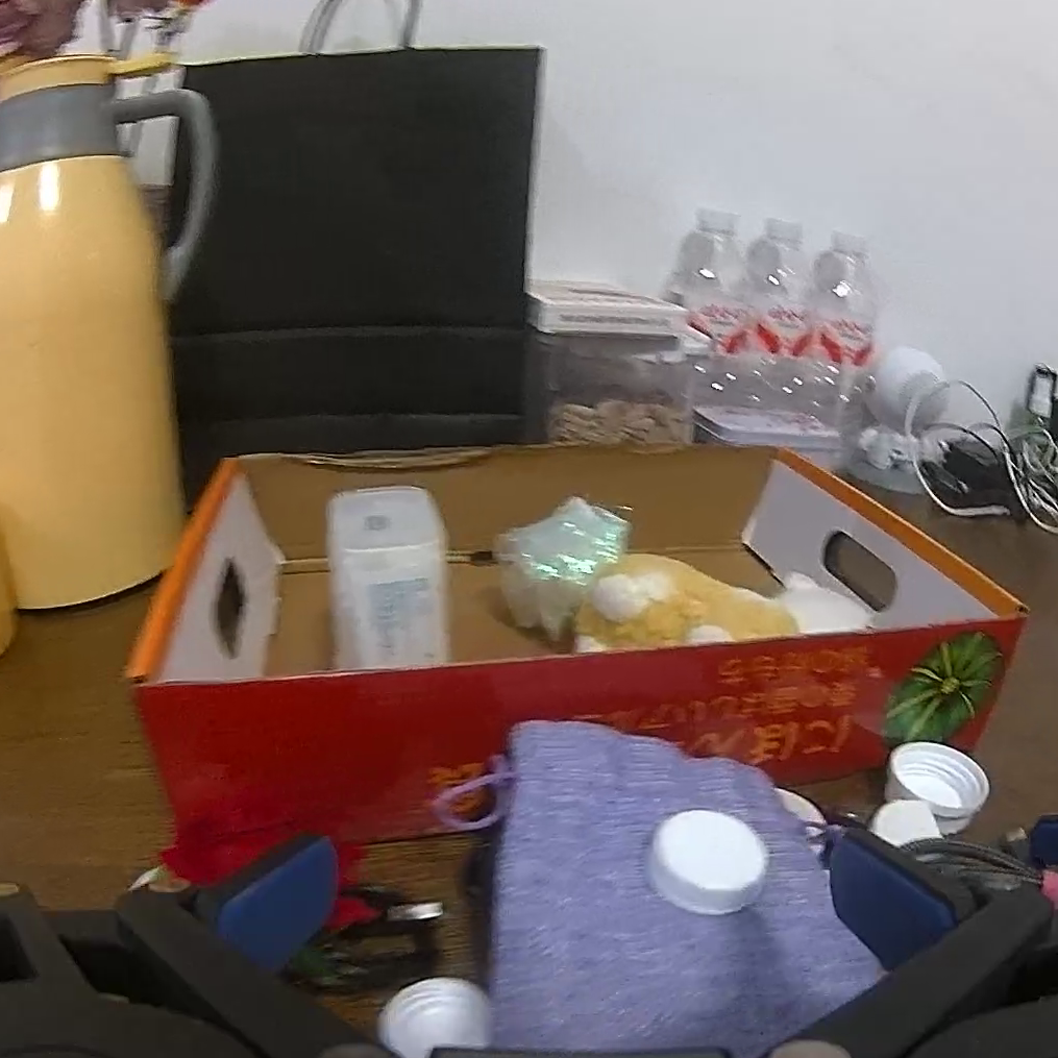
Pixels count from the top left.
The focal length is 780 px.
Given the red cardboard box near 269,742 and the white round cap near 709,860, return the one closer to the camera. Use a full sentence.
Answer:
When the red cardboard box near 269,742 and the white round cap near 709,860 are compared by distance to the camera, the closer is the white round cap.
How wide must the gripper open to fit around the white round cap near 709,860? Use a full sentence.
Answer:
From the image, the width of the white round cap near 709,860 is estimated at 0.029 m.
Checking: how far is the purple woven pouch near 599,963 from my camera right now? Use a full sentence.
Answer:
The purple woven pouch near 599,963 has a depth from the camera of 0.166 m.
